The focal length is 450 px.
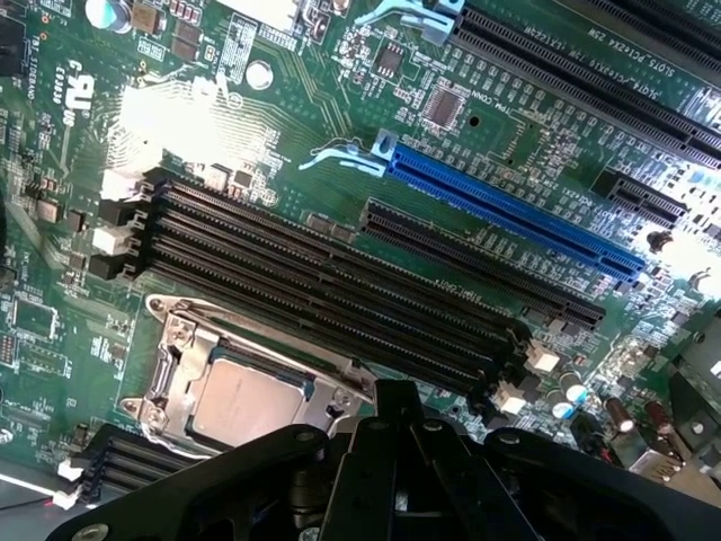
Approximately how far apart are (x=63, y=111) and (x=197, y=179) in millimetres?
46

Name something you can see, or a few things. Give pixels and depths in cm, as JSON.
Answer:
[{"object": "cpu", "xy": [239, 401], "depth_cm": 17.6}, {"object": "metal-framed socket", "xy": [170, 351], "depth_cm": 17.3}, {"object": "green motherboard", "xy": [339, 125], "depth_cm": 13.7}]

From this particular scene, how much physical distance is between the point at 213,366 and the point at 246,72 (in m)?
0.105

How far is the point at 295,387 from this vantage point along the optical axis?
17.2 centimetres

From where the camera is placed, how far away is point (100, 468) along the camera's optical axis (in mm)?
198

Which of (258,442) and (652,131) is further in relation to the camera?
(652,131)

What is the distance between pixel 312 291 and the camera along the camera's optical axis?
0.159 metres

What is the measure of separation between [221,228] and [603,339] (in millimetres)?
144

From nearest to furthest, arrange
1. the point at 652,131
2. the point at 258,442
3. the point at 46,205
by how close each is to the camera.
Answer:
1. the point at 258,442
2. the point at 652,131
3. the point at 46,205

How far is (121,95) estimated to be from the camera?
13.7cm

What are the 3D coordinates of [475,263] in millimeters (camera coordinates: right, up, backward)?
(37, 4, -142)

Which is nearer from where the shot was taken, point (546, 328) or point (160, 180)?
point (160, 180)

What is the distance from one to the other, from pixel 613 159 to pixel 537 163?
0.076ft

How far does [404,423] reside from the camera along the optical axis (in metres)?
0.119

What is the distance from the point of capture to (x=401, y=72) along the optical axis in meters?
0.130

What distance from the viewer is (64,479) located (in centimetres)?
19.0

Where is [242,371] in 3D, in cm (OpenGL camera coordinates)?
(-4.5, -3.7, -17.0)

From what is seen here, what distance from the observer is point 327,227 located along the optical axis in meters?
0.150
